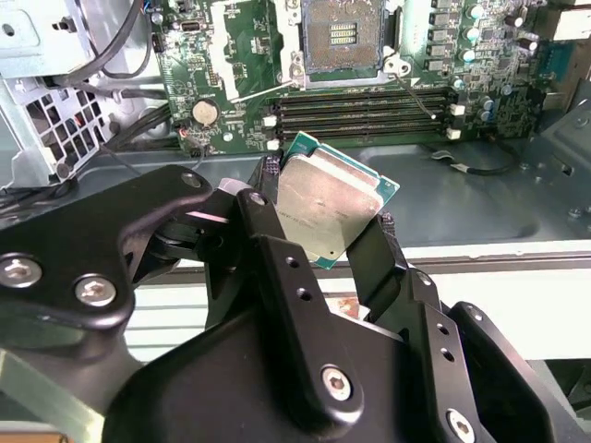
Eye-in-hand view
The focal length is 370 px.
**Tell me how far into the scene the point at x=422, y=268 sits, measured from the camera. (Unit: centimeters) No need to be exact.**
Its depth is about 20cm.

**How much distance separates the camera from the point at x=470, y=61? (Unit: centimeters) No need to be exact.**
It's 28cm away.

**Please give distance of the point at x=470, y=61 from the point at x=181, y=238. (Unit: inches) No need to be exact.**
Somewhere around 11in.

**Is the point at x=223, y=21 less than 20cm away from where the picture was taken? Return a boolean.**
false

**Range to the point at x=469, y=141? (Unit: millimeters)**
The camera is 311mm from the point at x=469, y=141.

